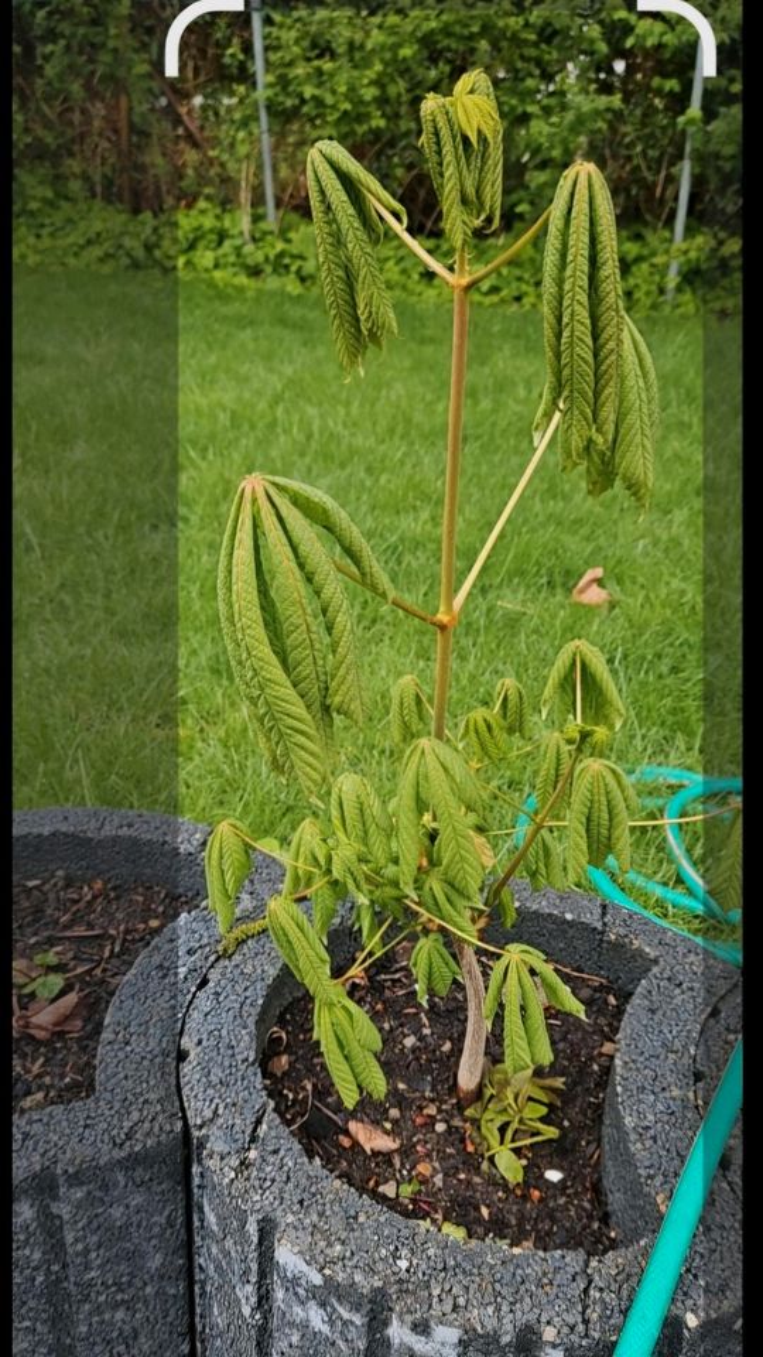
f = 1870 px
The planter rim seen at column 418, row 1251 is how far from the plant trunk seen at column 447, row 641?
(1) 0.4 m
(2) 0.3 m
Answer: 1
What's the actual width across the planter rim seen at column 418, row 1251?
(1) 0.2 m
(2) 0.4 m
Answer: 2
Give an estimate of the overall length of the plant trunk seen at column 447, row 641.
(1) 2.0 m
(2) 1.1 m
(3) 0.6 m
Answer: 3
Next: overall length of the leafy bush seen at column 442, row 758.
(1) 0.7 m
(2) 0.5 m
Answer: 1
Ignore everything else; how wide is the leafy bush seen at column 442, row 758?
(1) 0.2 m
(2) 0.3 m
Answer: 2
